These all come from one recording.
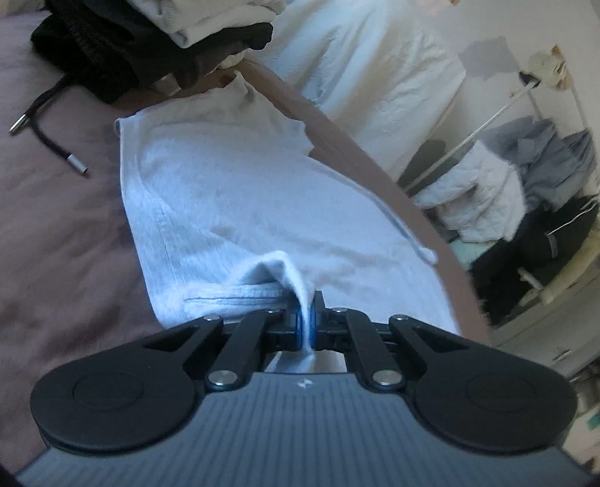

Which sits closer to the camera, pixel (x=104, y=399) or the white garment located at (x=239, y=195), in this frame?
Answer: pixel (x=104, y=399)
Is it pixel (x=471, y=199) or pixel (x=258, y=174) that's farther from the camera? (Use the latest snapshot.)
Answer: pixel (x=471, y=199)
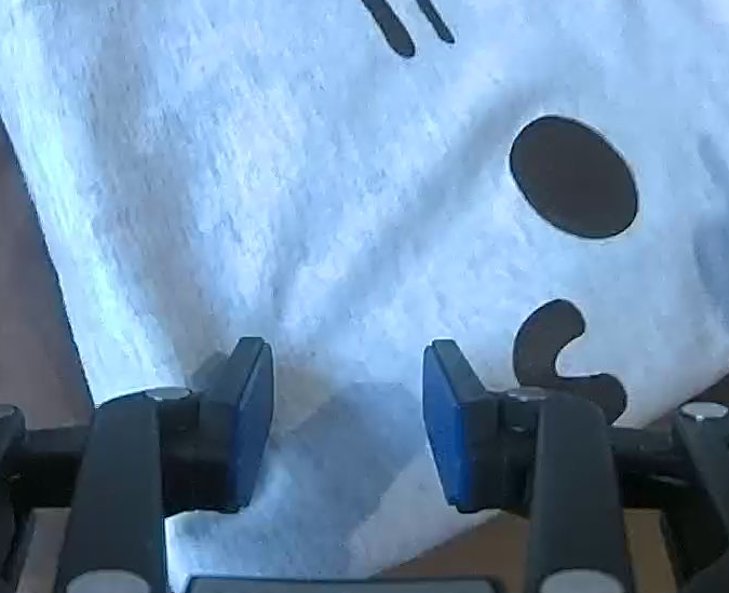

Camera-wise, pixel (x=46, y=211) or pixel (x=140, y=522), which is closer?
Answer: pixel (x=140, y=522)
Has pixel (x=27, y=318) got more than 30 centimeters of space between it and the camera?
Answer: no
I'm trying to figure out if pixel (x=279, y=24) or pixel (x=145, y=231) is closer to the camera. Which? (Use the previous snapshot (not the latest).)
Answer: pixel (x=145, y=231)
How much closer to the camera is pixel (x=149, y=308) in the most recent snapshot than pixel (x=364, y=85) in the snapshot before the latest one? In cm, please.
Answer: 68.8 centimeters
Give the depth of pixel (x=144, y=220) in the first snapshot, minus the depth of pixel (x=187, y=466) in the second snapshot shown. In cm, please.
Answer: 7.4 centimeters
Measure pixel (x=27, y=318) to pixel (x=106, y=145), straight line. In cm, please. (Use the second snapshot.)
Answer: 3.9 centimeters
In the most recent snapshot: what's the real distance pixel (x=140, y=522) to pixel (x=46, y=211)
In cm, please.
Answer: 9.9 centimeters
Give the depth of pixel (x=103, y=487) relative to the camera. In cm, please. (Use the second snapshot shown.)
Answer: 8.1 centimeters
